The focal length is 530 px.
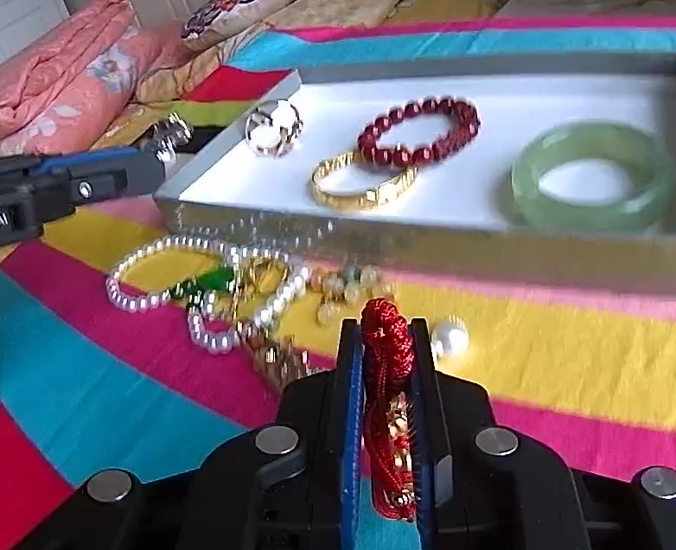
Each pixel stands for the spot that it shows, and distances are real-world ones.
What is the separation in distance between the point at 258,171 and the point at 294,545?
30.0 cm

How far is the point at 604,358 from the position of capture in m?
0.167

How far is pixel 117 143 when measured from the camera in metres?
1.046

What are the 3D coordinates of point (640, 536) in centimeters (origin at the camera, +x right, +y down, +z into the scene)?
(3.8, 3.6, 5.5)

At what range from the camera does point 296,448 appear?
75 millimetres

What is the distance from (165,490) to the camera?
0.073 meters

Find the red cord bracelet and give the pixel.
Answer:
(385,371)

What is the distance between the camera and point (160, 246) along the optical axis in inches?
12.41

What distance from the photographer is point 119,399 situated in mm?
231

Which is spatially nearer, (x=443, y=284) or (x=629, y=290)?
(x=629, y=290)

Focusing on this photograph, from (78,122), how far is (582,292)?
1120 millimetres

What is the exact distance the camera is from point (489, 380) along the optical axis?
0.589ft

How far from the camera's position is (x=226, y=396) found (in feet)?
0.700

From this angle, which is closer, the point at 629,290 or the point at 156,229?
the point at 629,290

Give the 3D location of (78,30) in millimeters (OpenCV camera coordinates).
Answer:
(-645, -566, 1082)

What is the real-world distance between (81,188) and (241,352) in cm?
9.7

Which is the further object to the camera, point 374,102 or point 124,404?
point 374,102

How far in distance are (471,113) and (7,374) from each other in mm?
319
